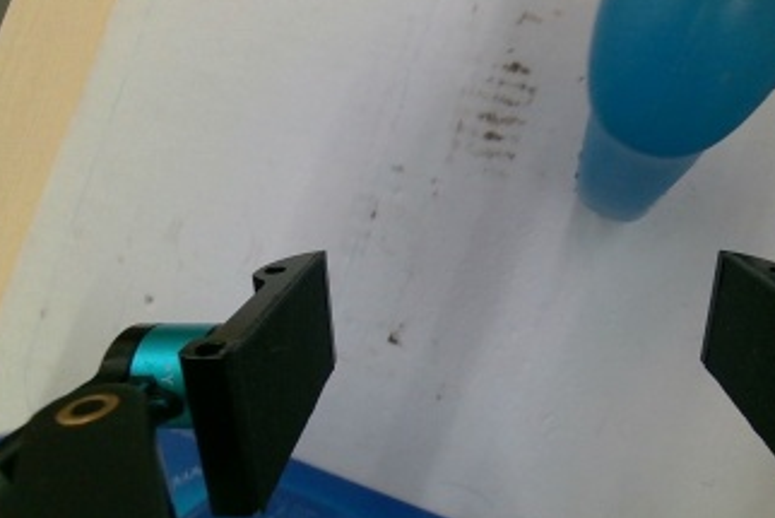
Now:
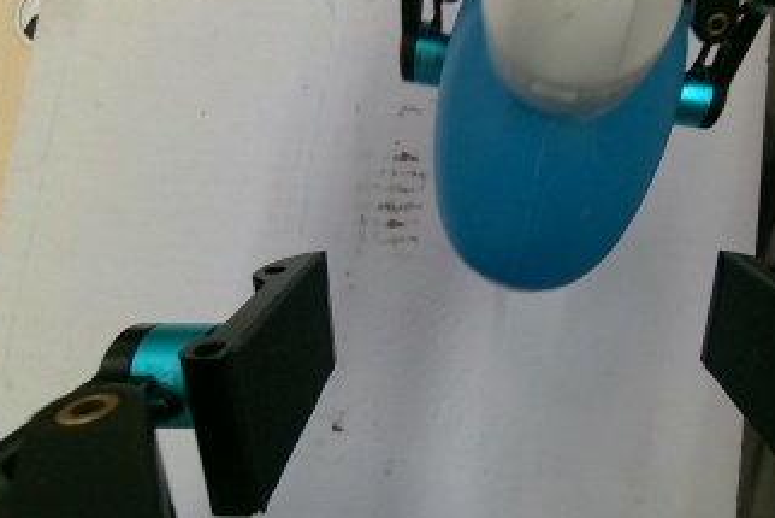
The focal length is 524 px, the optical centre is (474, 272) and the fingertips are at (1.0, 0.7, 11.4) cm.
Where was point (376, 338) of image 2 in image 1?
[451, 254]
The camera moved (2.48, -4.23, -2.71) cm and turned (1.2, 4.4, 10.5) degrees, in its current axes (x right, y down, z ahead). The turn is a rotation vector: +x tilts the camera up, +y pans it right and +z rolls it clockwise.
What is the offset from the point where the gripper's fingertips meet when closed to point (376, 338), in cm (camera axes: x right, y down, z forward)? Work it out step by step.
Same point in image 1: (451, 254)
Lens distortion: small
With the camera's turn undone = (451, 254) rotated by (-1.2, -4.4, -10.5) degrees = (409, 273)
Disparity in y = 273 − 338 = -65 px
Pixels from centre = 273 − 272 = 1 px
Depth = (focal length × move down − pixels from centre × move ahead) / disparity = (524 × (-4.23) − 1 × (-2.71)) / (-65) = (-2216.52 − (-2.71)) / (-65) = -2213.81 / (-65) = 34.1 cm
Right of the camera = (x − centre x) × depth / focal length = (376 − 474) × 34.1 / 524 = -6.4 cm
Down from the camera = (y − centre y) × depth / focal length = (338 − 272) × 34.1 / 524 = 4.3 cm
Offset = (right, down, depth) − fingertips = (-6.4, 4.3, 34.1) − (1.0, 0.7, 11.4) = (-7.4, 3.6, 22.7) cm
Would the fingertips close on that exact spot? no
